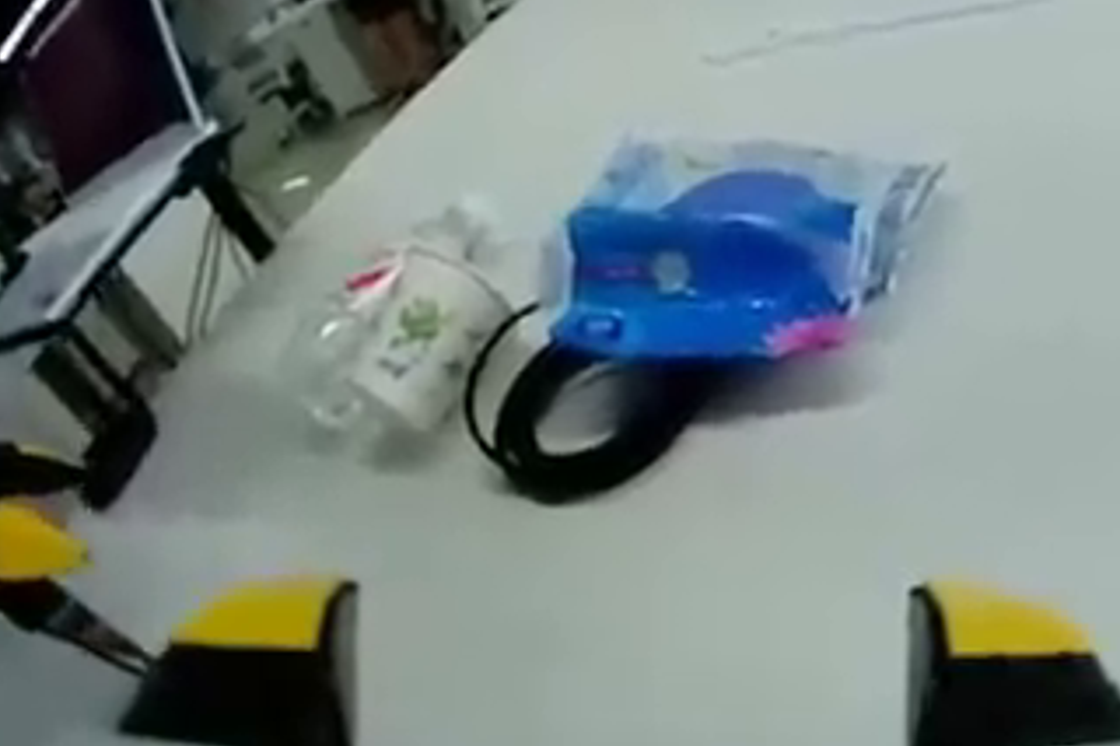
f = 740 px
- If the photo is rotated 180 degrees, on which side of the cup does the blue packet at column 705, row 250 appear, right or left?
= left
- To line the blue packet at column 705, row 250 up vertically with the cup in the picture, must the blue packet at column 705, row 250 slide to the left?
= yes
